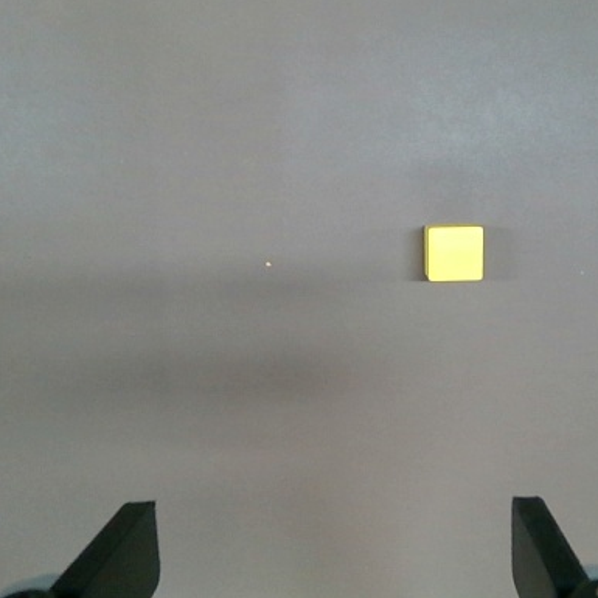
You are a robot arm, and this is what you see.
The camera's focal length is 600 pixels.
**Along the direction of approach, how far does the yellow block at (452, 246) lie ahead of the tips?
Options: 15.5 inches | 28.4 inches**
15.5 inches

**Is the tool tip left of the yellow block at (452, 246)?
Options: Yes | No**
Yes

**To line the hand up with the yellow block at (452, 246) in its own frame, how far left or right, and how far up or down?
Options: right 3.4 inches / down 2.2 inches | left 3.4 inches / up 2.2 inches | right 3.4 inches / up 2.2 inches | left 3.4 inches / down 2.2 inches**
right 3.4 inches / up 2.2 inches

